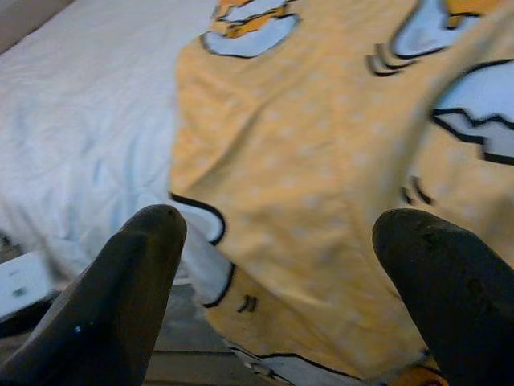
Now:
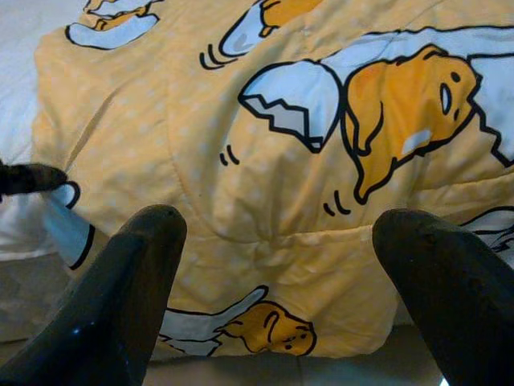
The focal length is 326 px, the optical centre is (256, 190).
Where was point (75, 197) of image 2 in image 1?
[222, 232]
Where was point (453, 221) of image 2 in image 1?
out of view
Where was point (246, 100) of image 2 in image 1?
[441, 117]
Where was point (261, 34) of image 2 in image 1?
[446, 26]
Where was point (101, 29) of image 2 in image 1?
[234, 36]
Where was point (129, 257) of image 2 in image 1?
on the gripper
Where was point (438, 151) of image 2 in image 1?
out of view
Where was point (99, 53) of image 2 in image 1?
[241, 62]
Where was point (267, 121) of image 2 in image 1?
[474, 145]
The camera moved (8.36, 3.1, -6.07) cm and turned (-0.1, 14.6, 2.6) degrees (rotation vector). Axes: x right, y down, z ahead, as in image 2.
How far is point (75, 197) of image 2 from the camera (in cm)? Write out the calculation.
Match in image 1: (222, 232)
Lens distortion: small
Corrected for the turn = (222, 232) rotated by (0.1, -14.6, -2.6) degrees = (136, 238)
Shift in x = 136 - 75 = 61 px
Pixels from centre = 136 - 256 = -120 px
Depth = (focal length · move right - pixels from centre · move ahead) / shift = (326 · 8.36 - (-120) · (-6.07)) / 61 = (2725.36 - 728.4) / 61 = 1996.96 / 61 = 32.7 cm
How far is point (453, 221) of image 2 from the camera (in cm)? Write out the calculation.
Match in image 1: out of view, so can't triangulate
Depth ≈ 36.0 cm
